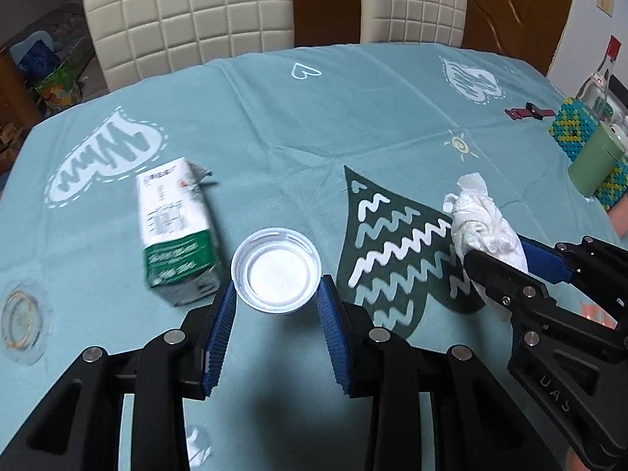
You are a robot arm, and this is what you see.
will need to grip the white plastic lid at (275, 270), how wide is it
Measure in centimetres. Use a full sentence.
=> To fit around the white plastic lid at (275, 270), the fingers should spread 4.1 cm.
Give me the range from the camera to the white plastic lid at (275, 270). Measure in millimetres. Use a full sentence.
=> The range from the camera to the white plastic lid at (275, 270) is 126 mm.
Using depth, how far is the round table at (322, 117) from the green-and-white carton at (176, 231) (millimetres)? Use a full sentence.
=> The 3D distance between the round table at (322, 117) and the green-and-white carton at (176, 231) comes to 206 mm.
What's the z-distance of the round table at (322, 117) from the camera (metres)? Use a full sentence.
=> Seen from the camera, the round table at (322, 117) lies at a depth of 0.296 m.
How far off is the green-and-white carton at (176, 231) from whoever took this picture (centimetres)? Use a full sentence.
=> The green-and-white carton at (176, 231) has a depth from the camera of 17.1 cm.
